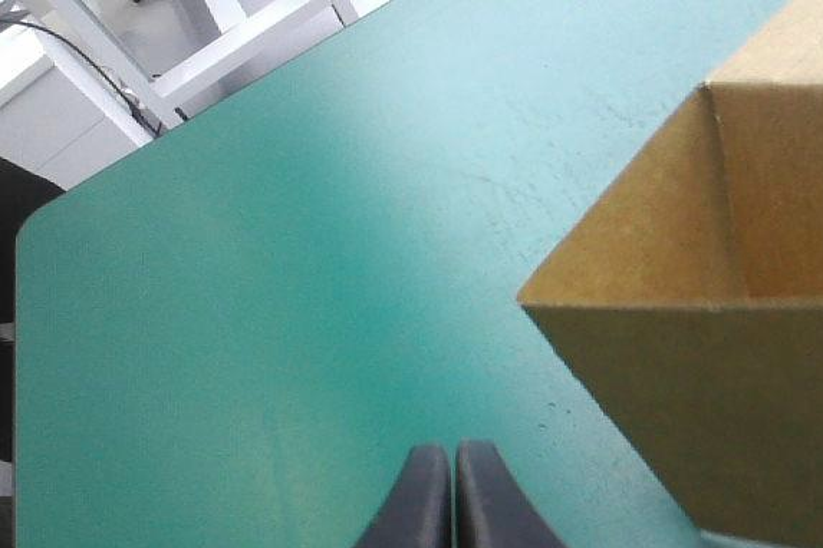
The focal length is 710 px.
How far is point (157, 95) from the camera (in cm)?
186.0
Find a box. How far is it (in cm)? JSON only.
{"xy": [746, 402], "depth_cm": 22.9}
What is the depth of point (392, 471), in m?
0.41
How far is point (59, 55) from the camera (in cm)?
136.6
